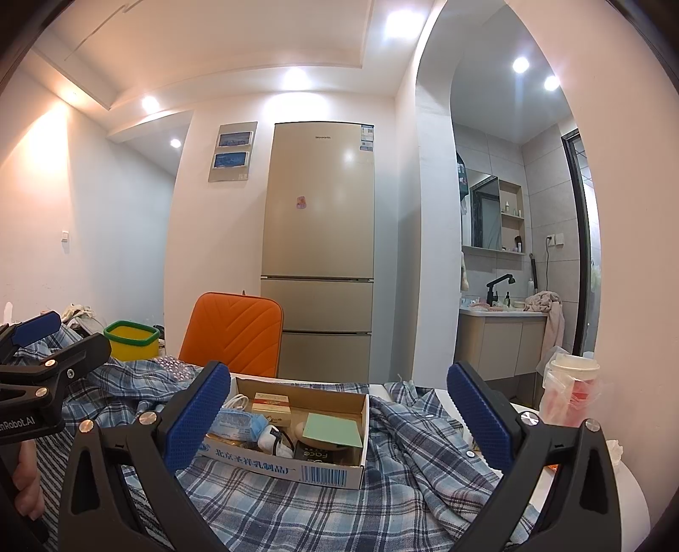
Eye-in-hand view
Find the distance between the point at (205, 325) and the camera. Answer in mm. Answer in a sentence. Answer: In camera coordinates, the point at (205, 325) has a depth of 689 millimeters.
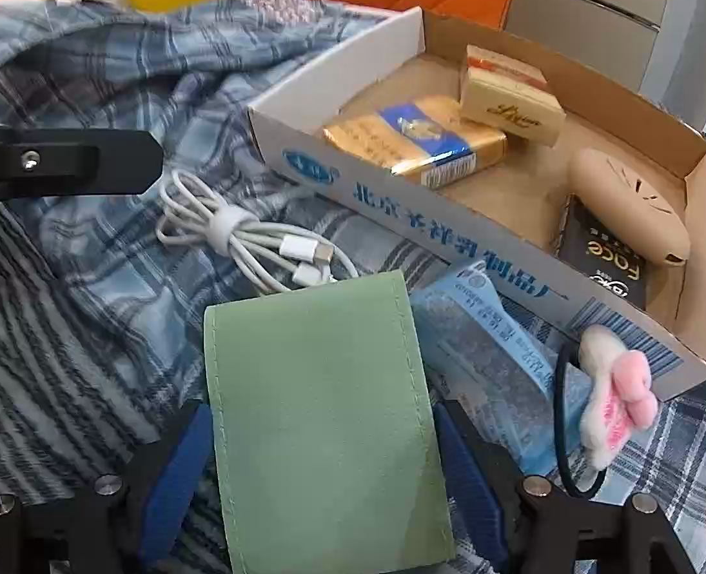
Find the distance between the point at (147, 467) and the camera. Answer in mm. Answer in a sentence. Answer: In camera coordinates, the point at (147, 467) has a depth of 75 millimeters.
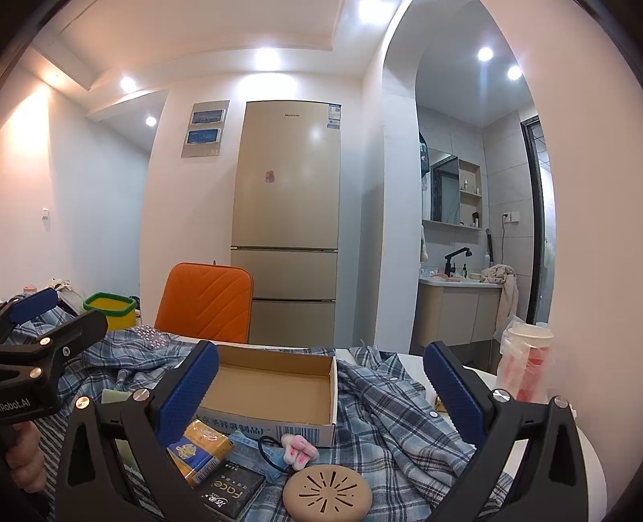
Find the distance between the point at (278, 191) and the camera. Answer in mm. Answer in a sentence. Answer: In camera coordinates, the point at (278, 191) has a depth of 1137 millimeters.
